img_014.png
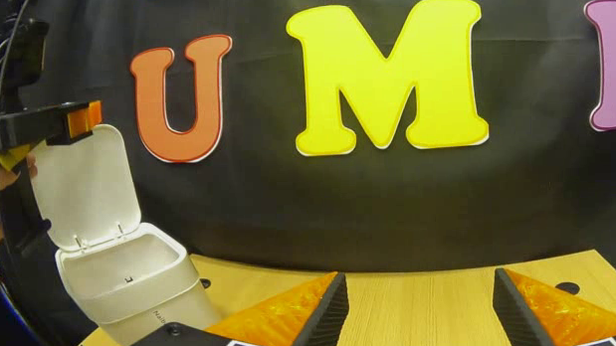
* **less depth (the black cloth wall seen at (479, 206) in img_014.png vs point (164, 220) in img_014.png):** black cloth wall seen at (479, 206) in img_014.png
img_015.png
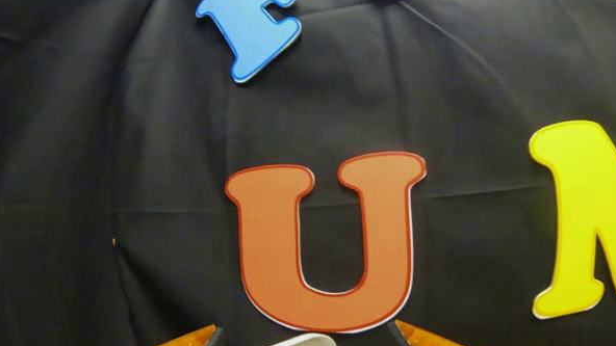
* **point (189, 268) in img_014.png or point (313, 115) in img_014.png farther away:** point (313, 115) in img_014.png
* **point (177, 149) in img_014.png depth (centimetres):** 71.5
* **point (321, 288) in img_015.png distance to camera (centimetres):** 45.9
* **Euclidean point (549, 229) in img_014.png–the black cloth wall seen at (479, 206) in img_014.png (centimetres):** 19.2
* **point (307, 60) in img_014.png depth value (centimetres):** 59.1
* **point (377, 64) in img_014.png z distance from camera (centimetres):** 55.2
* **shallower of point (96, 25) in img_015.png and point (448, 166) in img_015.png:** point (448, 166) in img_015.png
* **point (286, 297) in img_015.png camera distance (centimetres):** 46.6
